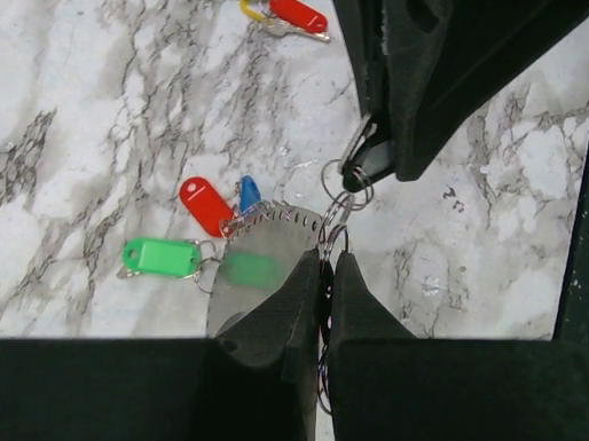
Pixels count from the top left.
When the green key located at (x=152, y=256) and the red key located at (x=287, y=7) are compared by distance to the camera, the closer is the green key.
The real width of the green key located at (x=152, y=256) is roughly 0.021 meters.
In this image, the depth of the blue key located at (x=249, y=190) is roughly 0.300 meters.
